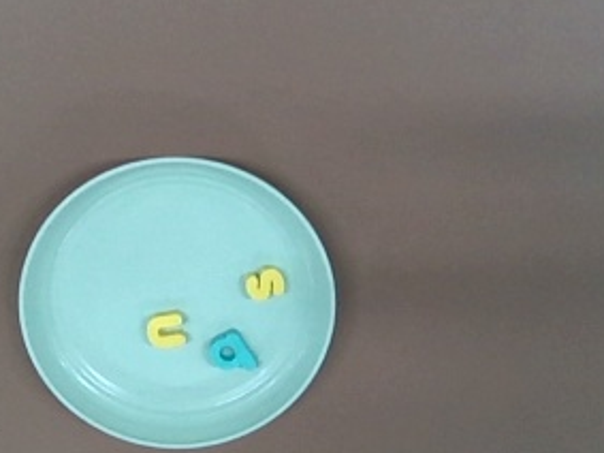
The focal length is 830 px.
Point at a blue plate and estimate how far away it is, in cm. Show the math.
Location: (178, 298)
Endpoints: (20, 303), (334, 303)
Span in the image = 334 - 20 = 314 px
Actual span ≈ 19.7 cm
Depth = focal length × actual span / span in the image = 830 × 19.7 / 314 = 52.1 cm
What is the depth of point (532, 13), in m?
0.486
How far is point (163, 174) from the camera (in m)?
0.505
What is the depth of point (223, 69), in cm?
49.2
